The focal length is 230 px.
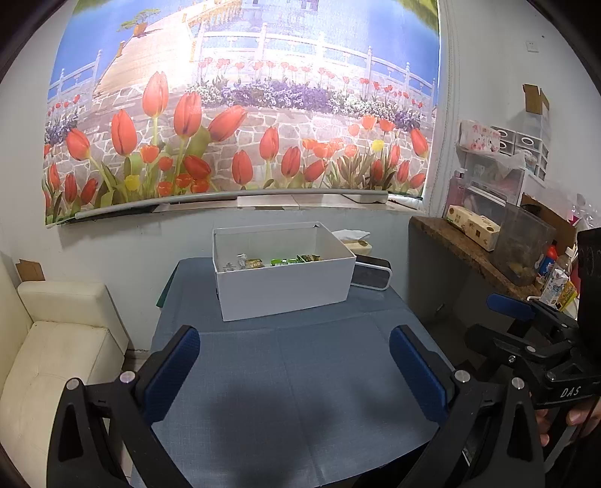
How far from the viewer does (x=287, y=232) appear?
61.7cm

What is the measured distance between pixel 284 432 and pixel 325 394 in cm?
9.3

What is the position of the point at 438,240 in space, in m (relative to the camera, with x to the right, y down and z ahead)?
(0.500, -0.067, 0.696)

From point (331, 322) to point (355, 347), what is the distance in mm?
80

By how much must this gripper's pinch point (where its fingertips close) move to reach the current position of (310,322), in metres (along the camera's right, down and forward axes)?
(0.030, 0.095, 0.335)

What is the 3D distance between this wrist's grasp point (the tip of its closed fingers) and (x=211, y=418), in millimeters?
268

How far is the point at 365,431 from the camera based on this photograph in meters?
0.261

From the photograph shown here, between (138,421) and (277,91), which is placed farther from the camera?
(277,91)

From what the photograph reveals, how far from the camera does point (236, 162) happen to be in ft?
1.951

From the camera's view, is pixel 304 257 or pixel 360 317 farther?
pixel 304 257

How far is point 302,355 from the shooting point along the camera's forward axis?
0.389 m

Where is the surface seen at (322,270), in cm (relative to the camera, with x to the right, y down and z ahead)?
(5.3, 2.2, 46.0)

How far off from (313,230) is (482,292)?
119.9 cm

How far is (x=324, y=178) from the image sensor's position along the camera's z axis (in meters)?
0.707

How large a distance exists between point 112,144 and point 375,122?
818 millimetres

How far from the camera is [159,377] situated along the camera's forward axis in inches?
2.69

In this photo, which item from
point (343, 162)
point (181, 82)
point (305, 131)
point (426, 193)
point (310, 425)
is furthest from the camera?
point (426, 193)

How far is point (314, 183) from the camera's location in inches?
27.80

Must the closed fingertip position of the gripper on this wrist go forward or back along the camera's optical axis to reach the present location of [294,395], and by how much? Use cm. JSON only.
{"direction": "forward", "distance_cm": 18.7}

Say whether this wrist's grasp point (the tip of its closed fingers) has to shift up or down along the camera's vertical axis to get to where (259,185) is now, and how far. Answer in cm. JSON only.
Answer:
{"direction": "up", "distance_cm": 25.4}

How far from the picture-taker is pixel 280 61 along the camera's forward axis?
461 millimetres

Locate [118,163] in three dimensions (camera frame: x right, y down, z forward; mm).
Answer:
(-504, -274, 469)

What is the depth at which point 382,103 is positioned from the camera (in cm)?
60.3

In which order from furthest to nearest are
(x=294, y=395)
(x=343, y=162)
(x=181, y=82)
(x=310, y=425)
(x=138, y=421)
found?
(x=343, y=162), (x=181, y=82), (x=294, y=395), (x=310, y=425), (x=138, y=421)

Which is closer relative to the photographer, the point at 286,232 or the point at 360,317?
the point at 360,317

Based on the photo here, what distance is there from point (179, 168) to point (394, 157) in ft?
2.388

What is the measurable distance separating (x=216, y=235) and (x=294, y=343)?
0.327m
